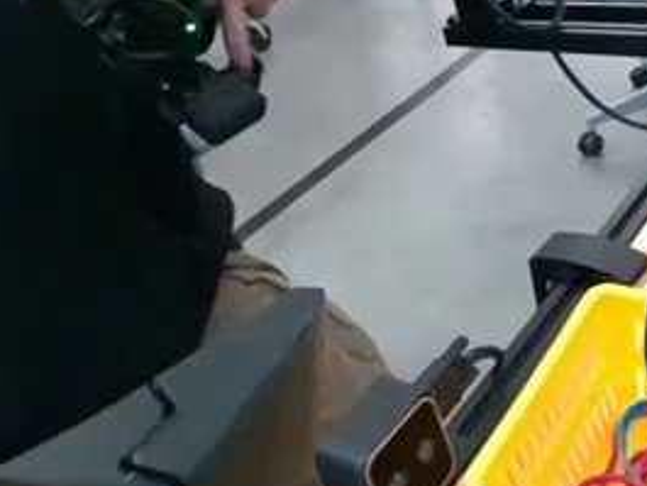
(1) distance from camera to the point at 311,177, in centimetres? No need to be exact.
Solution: 237
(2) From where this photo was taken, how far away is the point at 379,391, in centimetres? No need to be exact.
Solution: 31
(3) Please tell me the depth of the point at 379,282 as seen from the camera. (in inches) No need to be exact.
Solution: 74
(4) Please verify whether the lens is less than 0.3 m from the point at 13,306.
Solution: Nope
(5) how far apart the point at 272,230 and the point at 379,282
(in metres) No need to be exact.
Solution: 0.45
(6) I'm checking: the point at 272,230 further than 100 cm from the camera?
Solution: Yep
